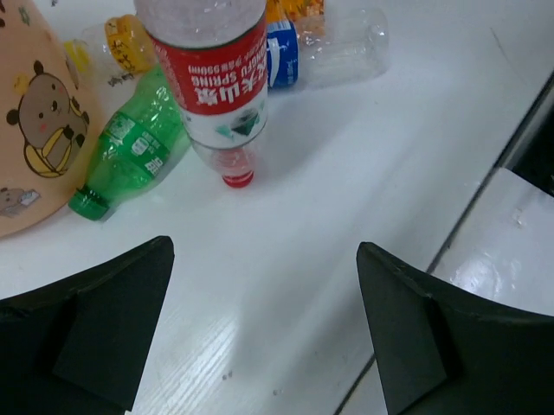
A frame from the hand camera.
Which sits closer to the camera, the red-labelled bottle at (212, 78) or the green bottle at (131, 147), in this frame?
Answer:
That's the red-labelled bottle.
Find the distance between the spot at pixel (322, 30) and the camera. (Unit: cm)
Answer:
38.8 cm or so.
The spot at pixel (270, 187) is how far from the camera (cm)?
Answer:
Roughly 33.6 cm from the viewpoint.
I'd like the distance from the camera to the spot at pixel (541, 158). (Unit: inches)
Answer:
Approximately 13.3 in.
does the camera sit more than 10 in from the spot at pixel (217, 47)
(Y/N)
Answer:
N
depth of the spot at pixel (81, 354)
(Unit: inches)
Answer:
It's 3.2 in away.
